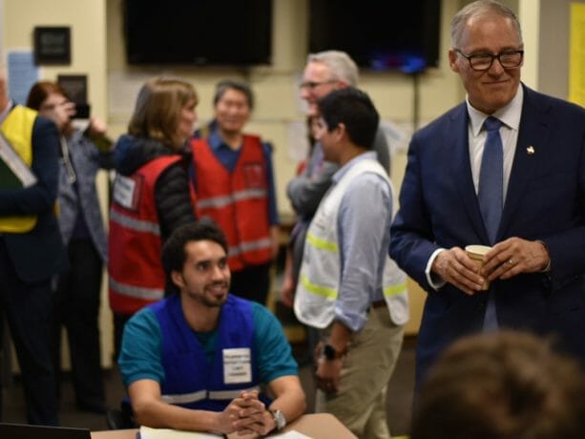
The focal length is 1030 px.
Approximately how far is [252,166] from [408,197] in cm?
260

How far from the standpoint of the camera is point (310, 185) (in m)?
4.03

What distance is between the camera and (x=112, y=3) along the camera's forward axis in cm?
625

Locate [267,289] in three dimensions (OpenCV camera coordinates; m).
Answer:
(-0.12, 0.35, 5.10)

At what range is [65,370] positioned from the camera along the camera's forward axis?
5.81 meters

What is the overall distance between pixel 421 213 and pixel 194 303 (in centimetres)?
96

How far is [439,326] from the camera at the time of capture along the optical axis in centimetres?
242

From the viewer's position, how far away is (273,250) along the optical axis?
5124 millimetres

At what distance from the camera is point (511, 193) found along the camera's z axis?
227 centimetres

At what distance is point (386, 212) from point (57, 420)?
1.80 meters

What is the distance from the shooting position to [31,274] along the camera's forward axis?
404 centimetres

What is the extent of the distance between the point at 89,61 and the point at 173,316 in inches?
109

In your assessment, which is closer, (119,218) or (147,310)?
(147,310)

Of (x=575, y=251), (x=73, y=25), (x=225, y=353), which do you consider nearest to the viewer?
(x=575, y=251)

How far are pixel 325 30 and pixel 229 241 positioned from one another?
2073mm

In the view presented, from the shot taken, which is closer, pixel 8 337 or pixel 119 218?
pixel 119 218

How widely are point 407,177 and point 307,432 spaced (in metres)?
0.70

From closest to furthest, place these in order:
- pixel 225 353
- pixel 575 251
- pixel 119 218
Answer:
1. pixel 575 251
2. pixel 225 353
3. pixel 119 218

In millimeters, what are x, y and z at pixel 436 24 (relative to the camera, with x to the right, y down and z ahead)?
(929, -1259, 6624)

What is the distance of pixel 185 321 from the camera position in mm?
3128

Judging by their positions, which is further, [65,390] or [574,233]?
[65,390]

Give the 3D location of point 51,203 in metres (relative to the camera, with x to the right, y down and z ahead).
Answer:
(-0.97, -0.06, 4.09)

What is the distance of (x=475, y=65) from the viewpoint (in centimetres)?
227
